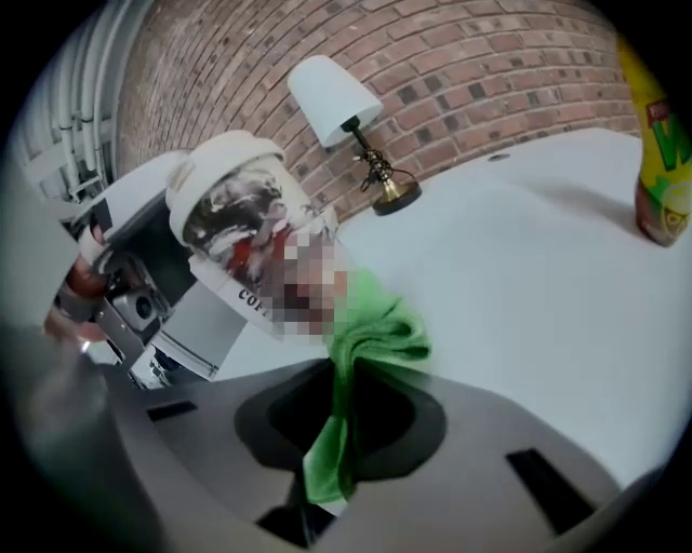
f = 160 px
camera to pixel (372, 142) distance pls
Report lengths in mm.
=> 378mm
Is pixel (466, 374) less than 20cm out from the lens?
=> yes
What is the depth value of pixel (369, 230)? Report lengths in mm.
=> 369mm
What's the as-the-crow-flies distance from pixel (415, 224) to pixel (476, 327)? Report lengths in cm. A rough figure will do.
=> 21cm
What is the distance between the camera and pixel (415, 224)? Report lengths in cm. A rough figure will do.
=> 27cm
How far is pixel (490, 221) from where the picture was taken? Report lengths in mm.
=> 166mm
